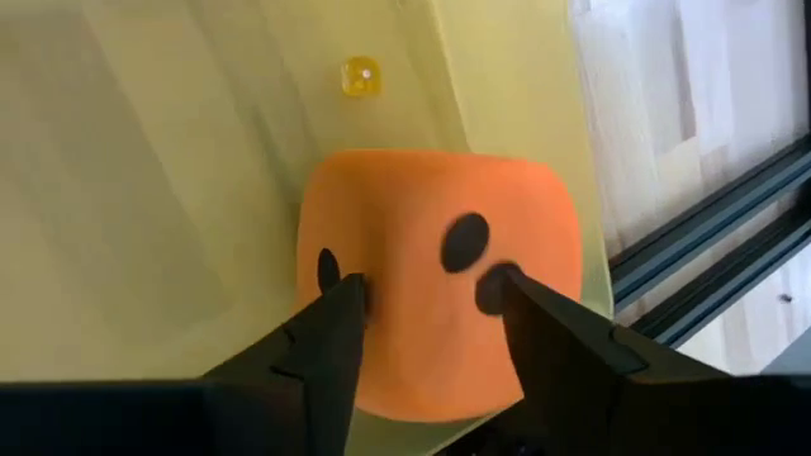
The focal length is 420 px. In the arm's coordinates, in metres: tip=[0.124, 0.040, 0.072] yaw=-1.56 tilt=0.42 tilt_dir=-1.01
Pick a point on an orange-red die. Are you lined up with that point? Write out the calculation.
Orange-red die: at (436, 274)
Where the gripper would land: (443, 295)
Error right in the picture ≈ -0.003 m
Error up in the picture ≈ 0.007 m
Picture right, in the arm's axes = (cos(yaw), sin(yaw)) = (cos(-1.56), sin(-1.56)) = (0.011, -1.000)
Picture up, in the arm's axes = (-sin(yaw), cos(yaw)) = (1.000, 0.011)
Move = error right × picture right + error up × picture up = -0.003 × (0.011, -1.000) + 0.007 × (1.000, 0.011) = (0.007, 0.003) m
Goal = tip + move = (0.124, 0.040) + (0.007, 0.003) = (0.131, 0.043) m
Distance to move = √(0.007² + 0.003²) = 0.008 m
Lined up (within 0.02 m)? 0.008 < 0.02, so yes
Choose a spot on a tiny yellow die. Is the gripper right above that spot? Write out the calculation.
Tiny yellow die: at (361, 76)
Where the gripper would land: (443, 295)
Error right in the picture ≈ 0.001 m
Error up in the picture ≈ 0.071 m
Picture right, in the arm's axes = (cos(yaw), sin(yaw)) = (cos(-1.56), sin(-1.56)) = (0.011, -1.000)
Picture up, in the arm's axes = (-sin(yaw), cos(yaw)) = (1.000, 0.011)
Move = error right × picture right + error up × picture up = 0.001 × (0.011, -1.000) + 0.071 × (1.000, 0.011) = (0.071, 0.000) m
Goal = tip + move = (0.124, 0.040) + (0.071, 0.000) = (0.195, 0.040) m
Distance to move = √(0.071² + 0.000²) = 0.071 m
Lined up (within 0.02 m)? 0.071 ≥ 0.02, so no
